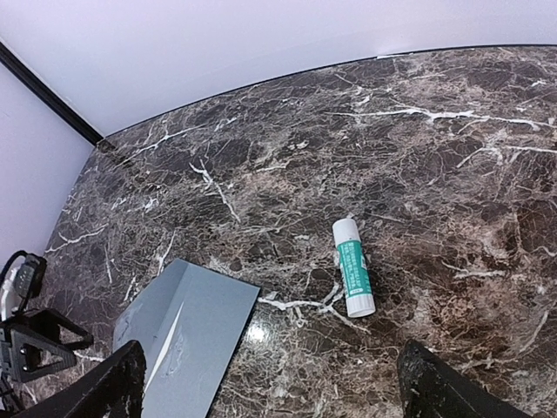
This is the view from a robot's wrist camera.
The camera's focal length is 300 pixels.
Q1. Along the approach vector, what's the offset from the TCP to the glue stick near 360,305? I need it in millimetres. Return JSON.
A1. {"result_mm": 109}

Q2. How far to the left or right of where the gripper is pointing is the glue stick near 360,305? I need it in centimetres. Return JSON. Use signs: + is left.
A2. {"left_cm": -7.2}

